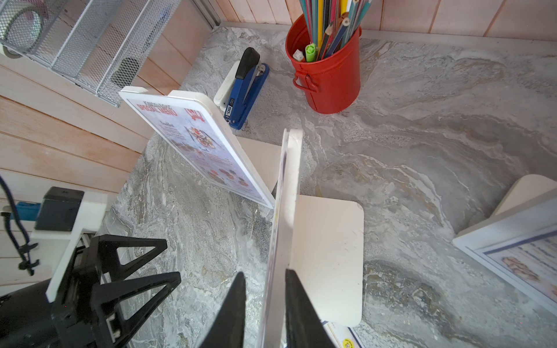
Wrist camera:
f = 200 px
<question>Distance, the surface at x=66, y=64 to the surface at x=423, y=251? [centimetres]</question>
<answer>Around 65.7 centimetres.</answer>
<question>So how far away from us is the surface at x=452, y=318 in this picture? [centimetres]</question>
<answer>Roughly 21.3 centimetres from the viewpoint.</answer>
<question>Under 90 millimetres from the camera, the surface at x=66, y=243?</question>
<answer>no</answer>
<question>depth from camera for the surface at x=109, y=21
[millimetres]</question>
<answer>409 millimetres from the camera.</answer>
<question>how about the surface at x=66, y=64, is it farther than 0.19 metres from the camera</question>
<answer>yes</answer>
